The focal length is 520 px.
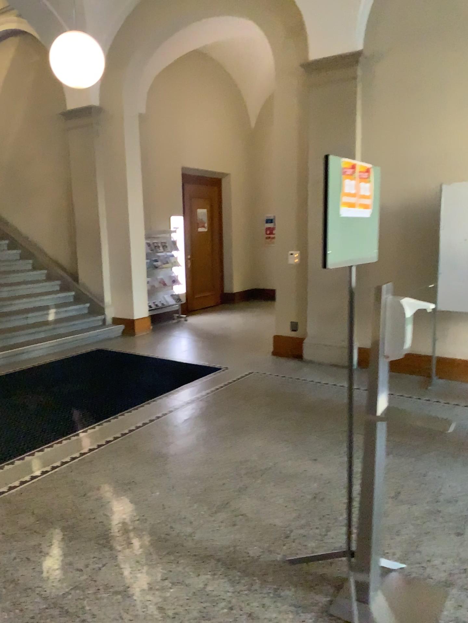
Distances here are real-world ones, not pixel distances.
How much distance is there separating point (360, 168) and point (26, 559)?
7.68 feet

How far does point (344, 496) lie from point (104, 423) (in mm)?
2035

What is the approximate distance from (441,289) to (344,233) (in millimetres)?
3279

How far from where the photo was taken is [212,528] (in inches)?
106

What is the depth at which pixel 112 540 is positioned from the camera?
2.60 metres

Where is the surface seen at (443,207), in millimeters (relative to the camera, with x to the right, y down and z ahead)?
(1959, -911, 4797)

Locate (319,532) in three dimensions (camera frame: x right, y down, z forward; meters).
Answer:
(0.44, 1.17, 2.64)

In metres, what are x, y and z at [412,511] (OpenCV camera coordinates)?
(0.97, 1.13, 2.81)

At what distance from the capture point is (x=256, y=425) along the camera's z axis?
4.06 metres

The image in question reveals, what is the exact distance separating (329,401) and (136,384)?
1834 mm

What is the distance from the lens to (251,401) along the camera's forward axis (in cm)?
459

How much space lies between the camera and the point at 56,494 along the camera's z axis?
3.07 meters

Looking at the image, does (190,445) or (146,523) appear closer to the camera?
(146,523)

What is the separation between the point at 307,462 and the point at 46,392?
104 inches

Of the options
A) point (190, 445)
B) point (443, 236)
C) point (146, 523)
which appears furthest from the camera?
point (443, 236)

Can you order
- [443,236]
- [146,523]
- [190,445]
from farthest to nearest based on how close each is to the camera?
1. [443,236]
2. [190,445]
3. [146,523]

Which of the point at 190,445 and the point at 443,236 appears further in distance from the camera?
the point at 443,236

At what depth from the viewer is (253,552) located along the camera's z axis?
8.18ft

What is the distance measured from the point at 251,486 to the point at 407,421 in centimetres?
144

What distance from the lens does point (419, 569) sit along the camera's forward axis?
235cm

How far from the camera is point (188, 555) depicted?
2479 millimetres

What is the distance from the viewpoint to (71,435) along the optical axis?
3896mm
